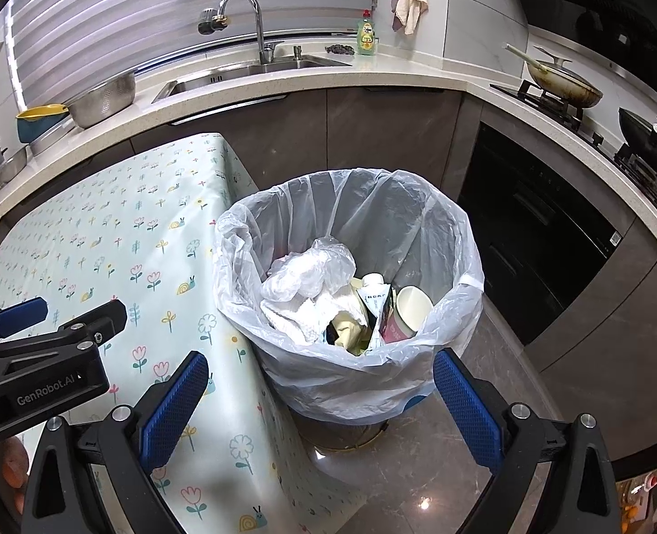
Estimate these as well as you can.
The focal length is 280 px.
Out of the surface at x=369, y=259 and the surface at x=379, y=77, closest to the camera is the surface at x=369, y=259.
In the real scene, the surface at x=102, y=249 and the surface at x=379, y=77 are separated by 29.3 inches, point to point.
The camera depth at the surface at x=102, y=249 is 10.6 inches.
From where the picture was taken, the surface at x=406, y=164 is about 36.1 inches away.
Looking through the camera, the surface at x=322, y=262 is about 11.3 inches away.
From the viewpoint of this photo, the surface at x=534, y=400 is 30.7 inches away.
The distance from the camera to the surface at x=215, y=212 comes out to 11.9 inches.
